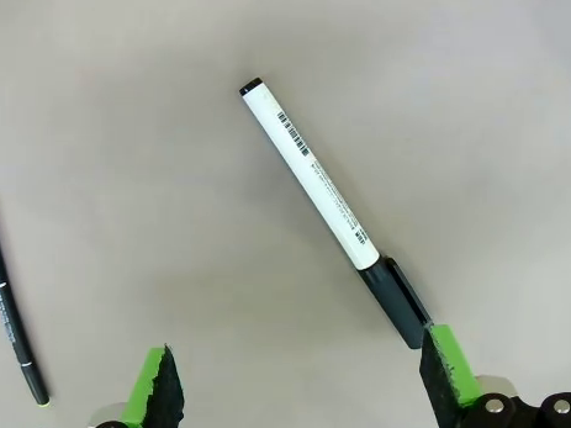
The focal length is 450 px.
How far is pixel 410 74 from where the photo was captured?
16.6cm

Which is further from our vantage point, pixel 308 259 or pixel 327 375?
pixel 327 375

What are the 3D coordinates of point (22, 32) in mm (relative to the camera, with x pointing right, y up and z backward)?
(-117, 81, -164)

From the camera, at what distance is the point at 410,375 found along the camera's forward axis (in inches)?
8.42

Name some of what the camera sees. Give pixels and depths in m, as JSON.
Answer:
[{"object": "pen", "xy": [5, 297], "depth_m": 0.200}, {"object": "marker", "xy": [322, 186], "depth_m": 0.180}]

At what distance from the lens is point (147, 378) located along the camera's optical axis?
0.116m

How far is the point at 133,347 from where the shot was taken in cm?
21.5

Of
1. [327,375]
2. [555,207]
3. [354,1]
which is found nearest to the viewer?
[354,1]

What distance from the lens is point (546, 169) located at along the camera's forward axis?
17.5 centimetres

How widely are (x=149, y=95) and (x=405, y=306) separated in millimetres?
142

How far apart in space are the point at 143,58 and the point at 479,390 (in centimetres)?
16.5

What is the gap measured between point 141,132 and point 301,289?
98 mm

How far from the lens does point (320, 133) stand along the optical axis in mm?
175

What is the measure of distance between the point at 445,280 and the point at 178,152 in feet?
0.432

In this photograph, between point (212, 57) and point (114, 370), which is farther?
point (114, 370)

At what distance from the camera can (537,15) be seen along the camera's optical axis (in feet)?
0.504

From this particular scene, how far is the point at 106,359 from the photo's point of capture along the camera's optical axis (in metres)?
0.219

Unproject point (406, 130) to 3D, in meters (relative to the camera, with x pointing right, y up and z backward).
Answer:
(0.049, 0.034, -0.173)
